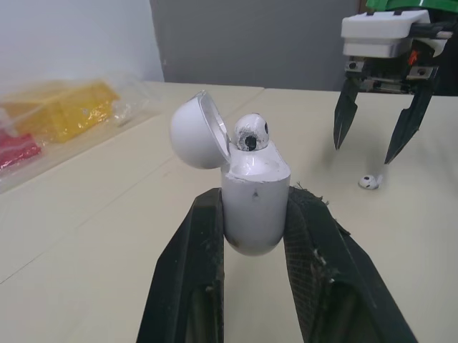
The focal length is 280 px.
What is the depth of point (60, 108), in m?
0.462
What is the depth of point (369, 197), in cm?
27.7
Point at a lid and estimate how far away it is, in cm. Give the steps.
Position in the image: (199, 138)
Endpoints: (183, 104), (214, 167)
Span in the image = sqrt((214 - 183)^2 + (167 - 104)^2) = 70 px
Physical span ≈ 2.0 cm
Distance from the camera = focal length * physical span / span in the image = 280 * 2.0 / 70 = 8.0 cm
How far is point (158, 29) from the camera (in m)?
0.827
